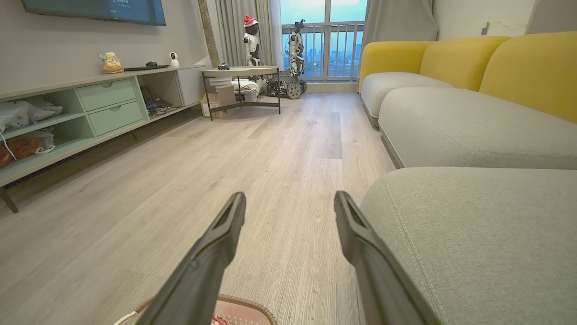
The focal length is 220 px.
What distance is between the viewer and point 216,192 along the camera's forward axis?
109.4 centimetres

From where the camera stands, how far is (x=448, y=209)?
35.9cm

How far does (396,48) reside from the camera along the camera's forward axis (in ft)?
8.092

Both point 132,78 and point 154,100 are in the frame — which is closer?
point 132,78

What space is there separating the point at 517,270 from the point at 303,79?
12.815 feet

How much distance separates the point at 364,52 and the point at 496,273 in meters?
2.900

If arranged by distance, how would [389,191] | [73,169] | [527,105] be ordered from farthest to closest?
[73,169] > [527,105] > [389,191]

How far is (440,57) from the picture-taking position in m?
1.977

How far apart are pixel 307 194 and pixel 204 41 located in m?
2.848

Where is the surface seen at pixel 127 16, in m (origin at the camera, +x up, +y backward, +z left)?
(1.195, -1.795, 1.311)

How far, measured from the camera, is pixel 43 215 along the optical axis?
3.263 ft

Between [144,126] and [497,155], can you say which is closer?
[497,155]

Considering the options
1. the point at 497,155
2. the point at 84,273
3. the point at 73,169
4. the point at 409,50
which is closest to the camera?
the point at 497,155

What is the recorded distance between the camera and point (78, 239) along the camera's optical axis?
0.847m

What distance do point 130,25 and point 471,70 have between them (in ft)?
8.811

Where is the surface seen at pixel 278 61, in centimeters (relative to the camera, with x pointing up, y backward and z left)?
(159.3, -354.5, 15.5)

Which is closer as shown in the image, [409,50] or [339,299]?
[339,299]

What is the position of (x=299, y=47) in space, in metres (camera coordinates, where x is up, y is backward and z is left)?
(1.613, -3.138, -0.156)

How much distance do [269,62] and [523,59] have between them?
305.1 centimetres

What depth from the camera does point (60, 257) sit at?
2.522ft

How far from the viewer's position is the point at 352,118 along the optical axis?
7.157 ft

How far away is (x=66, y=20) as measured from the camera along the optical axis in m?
1.437

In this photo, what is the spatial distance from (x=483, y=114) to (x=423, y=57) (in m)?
1.951
